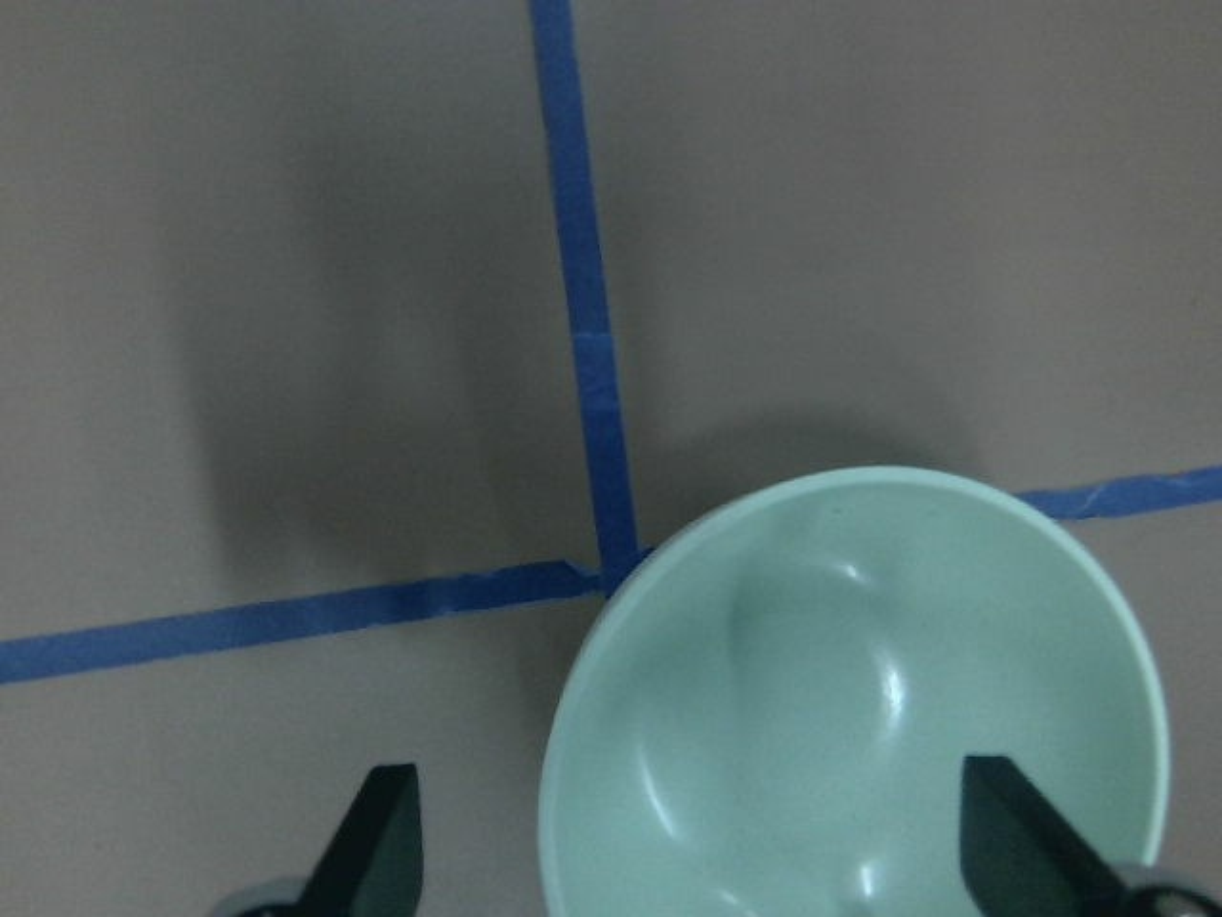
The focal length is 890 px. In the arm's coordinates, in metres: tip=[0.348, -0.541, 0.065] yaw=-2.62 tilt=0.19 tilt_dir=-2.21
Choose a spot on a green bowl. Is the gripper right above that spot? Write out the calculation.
Green bowl: pixel (783, 692)
Going straight down, the gripper lands at: (633, 698)
Offset right in the image: about 0.040 m
Offset up in the image: about -0.003 m
Image right, in the arm's axes = (cos(yaw), sin(yaw)) = (cos(-2.62), sin(-2.62)) = (-0.867, -0.498)
Image up, in the arm's axes = (-sin(yaw), cos(yaw)) = (0.498, -0.867)
Move = offset right * image right + offset up * image up = 0.040 * (-0.867, -0.498) + (-0.003) * (0.498, -0.867) = (-0.036, -0.017) m
Target = tip + move = (0.348, -0.541) + (-0.036, -0.017) = (0.312, -0.558) m
Distance to move = sqrt((-0.036)^2 + (-0.017)^2) = 0.040 m
Lined up (within 0.02 m)? 0.040 >= 0.02, so no
